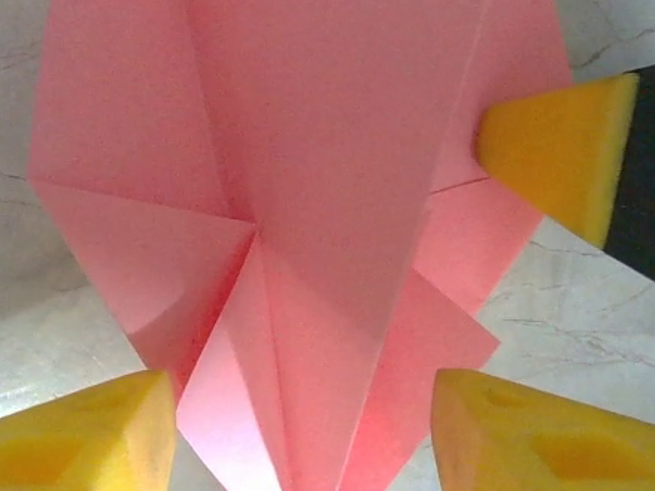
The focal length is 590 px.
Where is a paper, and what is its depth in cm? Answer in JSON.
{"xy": [221, 245], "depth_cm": 11.9}
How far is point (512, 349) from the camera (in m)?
0.174
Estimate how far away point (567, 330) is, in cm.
18.3
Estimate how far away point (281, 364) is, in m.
0.125
